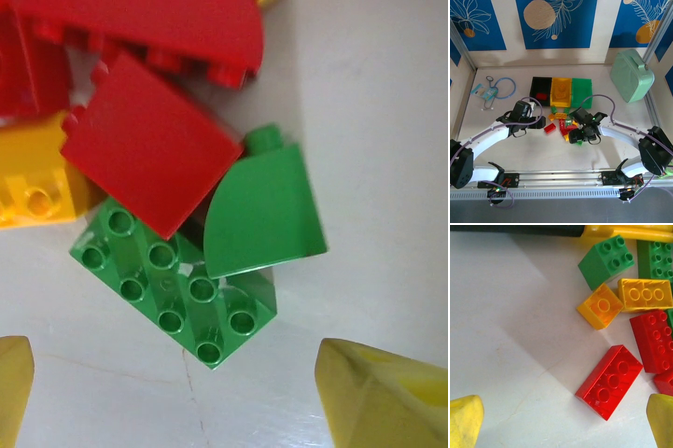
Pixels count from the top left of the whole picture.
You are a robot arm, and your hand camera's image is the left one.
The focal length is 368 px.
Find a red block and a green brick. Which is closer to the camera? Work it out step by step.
Red block: pixel (148, 154), depth ≈ 9.3 cm
Green brick: pixel (172, 299), depth ≈ 11.8 cm
Comparison: 9.3 < 11.8
Answer: red block
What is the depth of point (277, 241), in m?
0.093
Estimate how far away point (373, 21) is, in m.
0.100
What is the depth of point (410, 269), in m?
0.118
